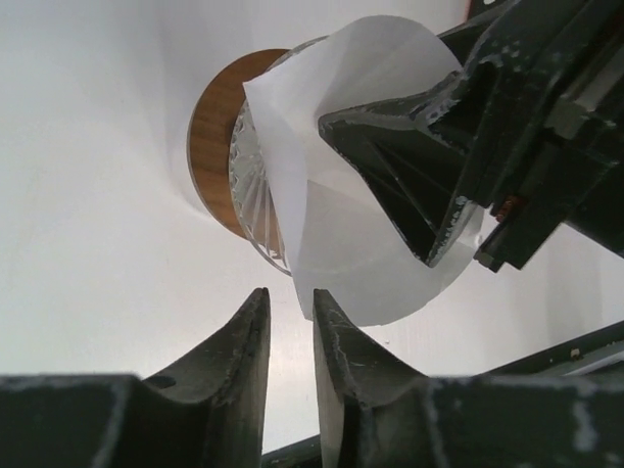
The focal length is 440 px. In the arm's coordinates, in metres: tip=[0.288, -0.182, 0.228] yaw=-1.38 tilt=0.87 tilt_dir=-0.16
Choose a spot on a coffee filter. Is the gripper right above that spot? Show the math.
Coffee filter: pixel (350, 93)
Where the gripper would land: (191, 248)
Gap right in the picture: about 0.040 m
Gap up in the picture: about 0.079 m
Picture right, in the arm's axes = (cos(yaw), sin(yaw)) = (cos(-1.38), sin(-1.38)) = (0.190, -0.982)
Picture up, in the arm's axes = (-sin(yaw), cos(yaw)) = (0.982, 0.190)
Move = gap right * picture right + gap up * picture up = 0.040 * (0.190, -0.982) + 0.079 * (0.982, 0.190) = (0.085, -0.024) m
Goal = tip + move = (0.288, -0.182) + (0.085, -0.024) = (0.373, -0.206) m
Length of the move = sqrt(0.085^2 + (-0.024)^2) = 0.088 m
Lined up (within 0.02 m)? 0.088 >= 0.02, so no
